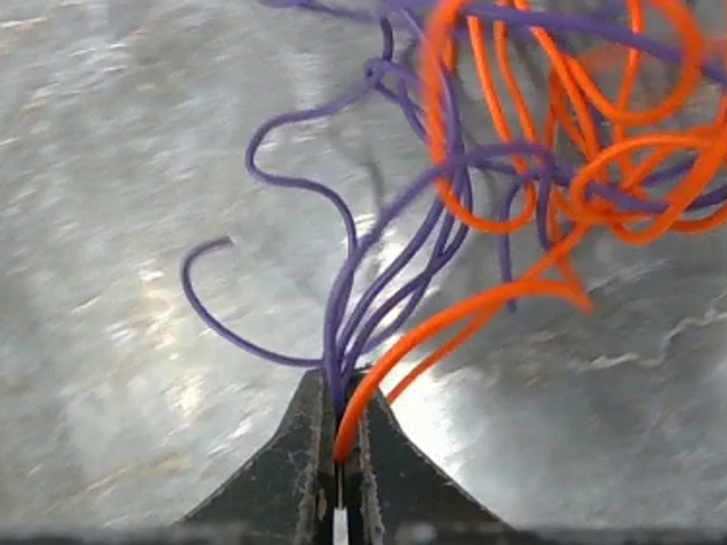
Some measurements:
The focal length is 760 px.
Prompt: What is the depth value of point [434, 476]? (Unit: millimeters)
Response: The camera is 93 mm from point [434, 476].

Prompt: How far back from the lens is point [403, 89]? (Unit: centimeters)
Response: 16.0 cm.

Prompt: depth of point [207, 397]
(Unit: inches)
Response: 7.7 in or so.

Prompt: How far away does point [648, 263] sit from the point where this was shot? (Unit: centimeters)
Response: Around 14.7 cm.

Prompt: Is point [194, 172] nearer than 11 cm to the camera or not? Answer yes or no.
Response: No

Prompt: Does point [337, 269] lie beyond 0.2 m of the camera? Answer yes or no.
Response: No

